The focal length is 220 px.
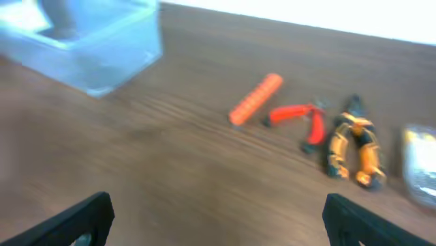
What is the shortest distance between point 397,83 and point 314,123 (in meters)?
0.197

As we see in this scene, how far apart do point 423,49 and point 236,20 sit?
1.346ft

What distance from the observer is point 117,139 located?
11.74 inches

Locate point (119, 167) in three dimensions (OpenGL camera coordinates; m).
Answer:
(-0.117, -0.055, -0.267)

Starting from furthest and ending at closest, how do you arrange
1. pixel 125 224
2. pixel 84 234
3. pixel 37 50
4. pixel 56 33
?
pixel 56 33 → pixel 37 50 → pixel 125 224 → pixel 84 234

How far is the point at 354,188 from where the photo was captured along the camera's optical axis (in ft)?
0.788

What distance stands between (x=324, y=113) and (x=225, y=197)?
0.195m

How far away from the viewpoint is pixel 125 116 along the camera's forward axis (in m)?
0.331

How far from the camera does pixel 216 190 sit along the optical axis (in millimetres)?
244

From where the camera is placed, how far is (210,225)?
217mm

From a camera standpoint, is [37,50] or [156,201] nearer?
[156,201]

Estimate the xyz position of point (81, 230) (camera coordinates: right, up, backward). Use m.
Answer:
(-0.046, -0.037, -0.075)

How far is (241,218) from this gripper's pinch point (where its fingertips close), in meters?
0.143

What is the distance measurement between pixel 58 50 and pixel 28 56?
14.7 cm

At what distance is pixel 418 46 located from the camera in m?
0.456

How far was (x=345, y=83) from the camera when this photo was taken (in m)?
0.373

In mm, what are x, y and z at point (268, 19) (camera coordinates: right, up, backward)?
(138, 269, -578)

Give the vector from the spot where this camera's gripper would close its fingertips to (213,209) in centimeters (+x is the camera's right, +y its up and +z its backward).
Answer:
(-0.2, -5.5, -13.4)

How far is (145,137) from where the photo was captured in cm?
30.0

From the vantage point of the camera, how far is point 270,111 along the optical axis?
33.0 cm

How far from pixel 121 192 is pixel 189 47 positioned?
33.8 centimetres

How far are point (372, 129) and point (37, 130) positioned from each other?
18.12 inches

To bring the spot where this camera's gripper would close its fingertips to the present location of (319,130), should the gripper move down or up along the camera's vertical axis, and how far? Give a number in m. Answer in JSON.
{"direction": "up", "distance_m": 0.024}

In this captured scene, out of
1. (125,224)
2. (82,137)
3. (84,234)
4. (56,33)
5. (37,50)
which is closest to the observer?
(84,234)

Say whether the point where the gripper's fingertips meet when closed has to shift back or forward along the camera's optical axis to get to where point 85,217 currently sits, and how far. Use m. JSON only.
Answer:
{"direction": "back", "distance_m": 0.018}

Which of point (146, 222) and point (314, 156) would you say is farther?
point (314, 156)

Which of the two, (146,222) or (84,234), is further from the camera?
(146,222)
